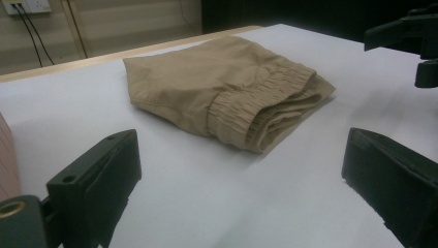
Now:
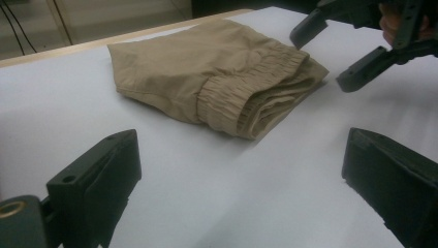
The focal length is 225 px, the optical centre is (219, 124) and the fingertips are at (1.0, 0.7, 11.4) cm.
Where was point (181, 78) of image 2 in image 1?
[192, 92]
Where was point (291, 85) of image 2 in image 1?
[298, 101]
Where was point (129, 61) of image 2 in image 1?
[143, 75]
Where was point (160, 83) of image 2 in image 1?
[173, 97]
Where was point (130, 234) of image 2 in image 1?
[138, 240]
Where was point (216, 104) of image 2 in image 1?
[225, 118]
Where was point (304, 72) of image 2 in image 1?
[311, 89]
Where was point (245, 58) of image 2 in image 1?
[254, 74]
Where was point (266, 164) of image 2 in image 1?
[273, 177]
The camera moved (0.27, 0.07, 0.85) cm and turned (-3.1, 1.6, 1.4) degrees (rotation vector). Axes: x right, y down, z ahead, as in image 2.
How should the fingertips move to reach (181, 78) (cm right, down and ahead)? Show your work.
Same point in image 1: (192, 92)
Lens distortion: small
With the camera's turn undone = (192, 92) rotated by (3.1, -1.6, -1.4) degrees = (184, 80)
Shift in x = 184 - 181 = 3 px, too small to triangulate
Depth by eye ≈ 22.2 cm
Right of the camera = (x - centre x) * depth / focal length = (181 - 219) * 22.2 / 225 = -3.7 cm
Down from the camera = (y - centre y) * depth / focal length = (78 - 124) * 22.2 / 225 = -4.5 cm
From the fingertips = (right, down, depth) - fingertips = (-3.7, -4.5, 22.2) - (1.0, 0.7, 11.4) = (-4.7, -5.2, 10.8) cm
Between the fingers? no
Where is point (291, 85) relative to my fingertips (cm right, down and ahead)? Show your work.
Same point in image 1: (298, 101)
Lens distortion: small
With the camera's turn undone = (298, 101) rotated by (3.1, -1.6, -1.4) degrees = (291, 87)
Shift in y = 87 - 85 = 2 px, too small to triangulate
Depth by eye ≈ 26.4 cm
Right of the camera = (x - centre x) * depth / focal length = (291 - 219) * 26.4 / 225 = 8.4 cm
Down from the camera = (y - centre y) * depth / focal length = (85 - 124) * 26.4 / 225 = -4.6 cm
From the fingertips = (right, down, depth) - fingertips = (8.4, -4.6, 26.4) - (1.0, 0.7, 11.4) = (7.4, -5.3, 15.0) cm
Between the fingers? no
